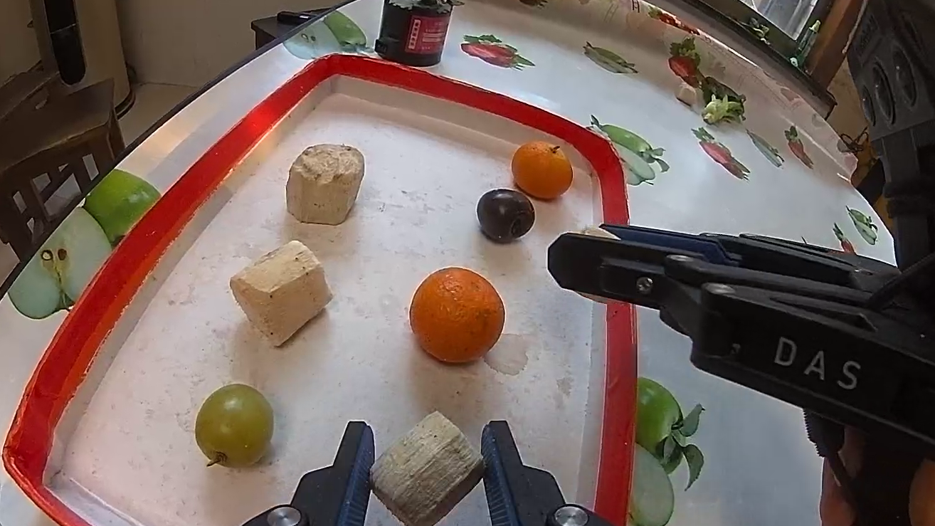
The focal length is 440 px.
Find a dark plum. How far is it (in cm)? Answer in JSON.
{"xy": [505, 216], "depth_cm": 20.5}
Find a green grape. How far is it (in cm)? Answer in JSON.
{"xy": [233, 424], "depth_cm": 12.3}
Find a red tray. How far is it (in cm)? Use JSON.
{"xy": [92, 310], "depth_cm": 13.2}
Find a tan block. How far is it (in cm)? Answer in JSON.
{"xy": [428, 470], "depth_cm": 10.6}
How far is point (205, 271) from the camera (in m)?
0.178
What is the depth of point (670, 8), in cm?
91.8
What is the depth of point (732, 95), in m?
0.449
